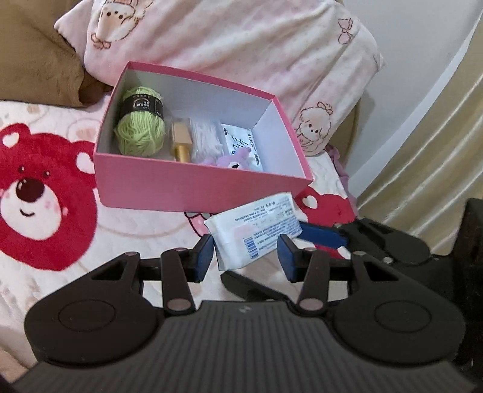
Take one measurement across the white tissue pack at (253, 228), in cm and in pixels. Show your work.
Actual size ≈ 4.0 cm
Edge pixels: (245, 204), (263, 255)
Apparent size = √((263 − 245)² + (255 − 204)²) = 54 px
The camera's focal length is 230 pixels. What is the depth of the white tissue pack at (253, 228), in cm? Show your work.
Distance = focal length × actual size / apparent size = 230 × 4.0 / 54 = 17.0 cm
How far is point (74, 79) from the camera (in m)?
0.27
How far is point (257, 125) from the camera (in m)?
0.47
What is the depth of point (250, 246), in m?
0.16
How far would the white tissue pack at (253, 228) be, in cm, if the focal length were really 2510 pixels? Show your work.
Distance = focal length × actual size / apparent size = 2510 × 4.0 / 54 = 185.9 cm
